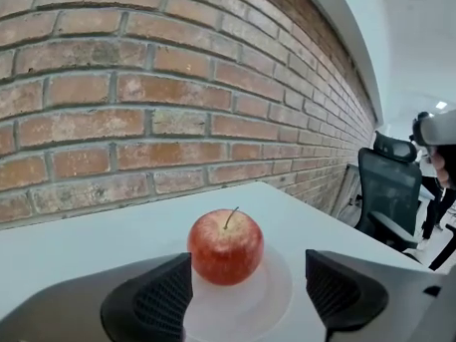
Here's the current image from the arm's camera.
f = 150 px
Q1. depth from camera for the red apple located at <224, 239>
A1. That's 0.122 m.

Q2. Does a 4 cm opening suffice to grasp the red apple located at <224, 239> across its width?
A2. No

